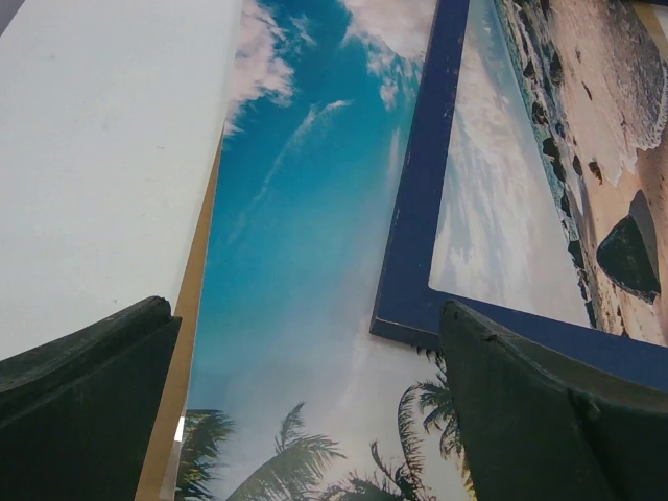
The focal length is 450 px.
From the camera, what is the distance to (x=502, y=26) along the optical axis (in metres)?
0.336

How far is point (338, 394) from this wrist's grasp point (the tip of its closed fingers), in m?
0.068

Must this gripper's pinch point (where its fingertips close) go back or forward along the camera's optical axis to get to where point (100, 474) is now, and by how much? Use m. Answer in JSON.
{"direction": "back", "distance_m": 0.051}

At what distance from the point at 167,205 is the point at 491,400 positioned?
0.652 ft

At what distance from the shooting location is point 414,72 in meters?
0.306

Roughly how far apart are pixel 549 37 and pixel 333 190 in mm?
214

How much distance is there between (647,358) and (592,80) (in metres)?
0.201

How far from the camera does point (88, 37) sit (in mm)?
311

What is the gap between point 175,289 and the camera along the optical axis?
0.220m

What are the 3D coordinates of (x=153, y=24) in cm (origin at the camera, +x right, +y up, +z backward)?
(-13.0, 16.3, -32.1)

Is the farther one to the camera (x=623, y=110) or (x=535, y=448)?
(x=623, y=110)

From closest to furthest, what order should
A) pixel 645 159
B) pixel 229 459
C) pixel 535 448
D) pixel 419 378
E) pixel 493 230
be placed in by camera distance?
pixel 535 448, pixel 229 459, pixel 419 378, pixel 493 230, pixel 645 159

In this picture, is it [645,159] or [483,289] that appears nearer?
[483,289]

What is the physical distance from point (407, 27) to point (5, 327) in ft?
1.025

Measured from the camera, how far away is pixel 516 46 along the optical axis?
0.326 metres

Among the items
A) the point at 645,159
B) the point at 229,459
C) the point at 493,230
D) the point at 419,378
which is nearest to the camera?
the point at 229,459

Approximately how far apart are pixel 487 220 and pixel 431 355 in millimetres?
85

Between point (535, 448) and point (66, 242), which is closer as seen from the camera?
point (535, 448)

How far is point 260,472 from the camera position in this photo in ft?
0.593

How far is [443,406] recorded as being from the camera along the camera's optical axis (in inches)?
7.83

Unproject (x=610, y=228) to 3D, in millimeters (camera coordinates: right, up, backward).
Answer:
(152, 12, -253)

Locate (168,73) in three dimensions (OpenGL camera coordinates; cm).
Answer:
(-11.0, 11.7, -29.6)

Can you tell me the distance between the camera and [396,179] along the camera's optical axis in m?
0.261

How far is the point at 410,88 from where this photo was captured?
0.298 meters

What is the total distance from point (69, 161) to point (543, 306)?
0.271 metres

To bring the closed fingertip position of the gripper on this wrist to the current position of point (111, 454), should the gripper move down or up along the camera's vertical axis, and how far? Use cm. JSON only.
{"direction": "down", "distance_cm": 2.9}

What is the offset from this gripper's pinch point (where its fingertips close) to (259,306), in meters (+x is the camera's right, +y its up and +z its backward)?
(-0.026, -0.008, -0.068)
